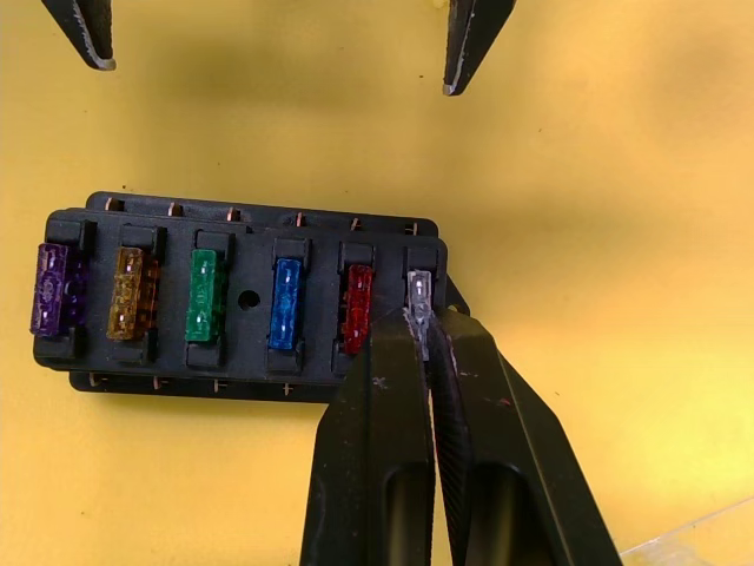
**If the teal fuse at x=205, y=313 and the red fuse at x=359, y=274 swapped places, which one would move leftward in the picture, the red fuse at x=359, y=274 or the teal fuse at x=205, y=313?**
the red fuse

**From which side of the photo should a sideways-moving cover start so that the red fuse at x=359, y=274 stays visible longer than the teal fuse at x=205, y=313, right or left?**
left

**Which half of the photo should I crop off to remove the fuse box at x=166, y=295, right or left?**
left

